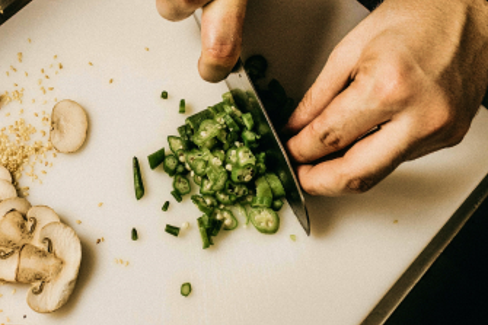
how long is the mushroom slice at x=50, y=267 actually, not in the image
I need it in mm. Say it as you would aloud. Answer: Sixty-three millimetres.
